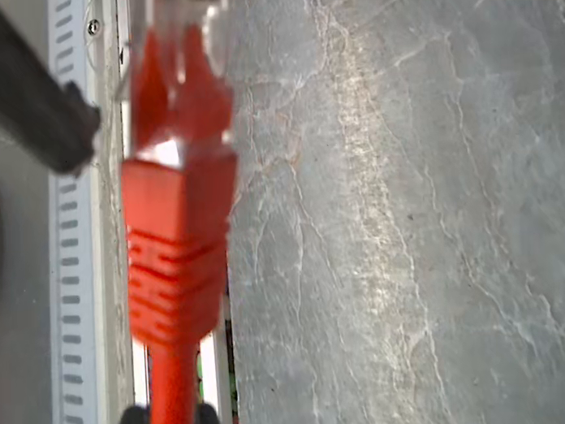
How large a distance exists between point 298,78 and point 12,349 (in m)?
0.267

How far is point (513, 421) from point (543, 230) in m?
0.061

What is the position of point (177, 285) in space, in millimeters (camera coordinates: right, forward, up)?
(-12, 64, -8)

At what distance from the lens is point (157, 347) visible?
2.64 inches

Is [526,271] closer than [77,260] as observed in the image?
Yes

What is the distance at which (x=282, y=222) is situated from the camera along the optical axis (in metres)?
0.260

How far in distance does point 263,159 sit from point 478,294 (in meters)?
0.101

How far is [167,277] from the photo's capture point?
6.3 centimetres

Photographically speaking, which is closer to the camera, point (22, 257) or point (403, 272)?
point (403, 272)

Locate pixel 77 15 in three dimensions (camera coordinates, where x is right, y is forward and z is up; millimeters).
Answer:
(-137, 336, 123)

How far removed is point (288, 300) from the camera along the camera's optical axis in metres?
0.259

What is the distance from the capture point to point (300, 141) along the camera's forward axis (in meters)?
0.256

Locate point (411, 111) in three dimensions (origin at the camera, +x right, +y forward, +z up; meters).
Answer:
(0.049, 0.232, 0.039)

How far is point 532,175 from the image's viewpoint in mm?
212

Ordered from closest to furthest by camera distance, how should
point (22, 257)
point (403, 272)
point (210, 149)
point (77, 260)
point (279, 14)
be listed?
1. point (210, 149)
2. point (403, 272)
3. point (279, 14)
4. point (77, 260)
5. point (22, 257)

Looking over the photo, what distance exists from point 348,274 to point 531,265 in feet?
0.212

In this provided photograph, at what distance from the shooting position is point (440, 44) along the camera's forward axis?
225 mm

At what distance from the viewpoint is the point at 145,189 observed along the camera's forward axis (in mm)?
61

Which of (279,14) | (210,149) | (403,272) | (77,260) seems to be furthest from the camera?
(77,260)

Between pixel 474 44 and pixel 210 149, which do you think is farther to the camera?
pixel 474 44

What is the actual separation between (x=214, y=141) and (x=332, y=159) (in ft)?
0.616

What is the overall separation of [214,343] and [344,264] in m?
0.083

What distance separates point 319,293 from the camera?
0.252 metres
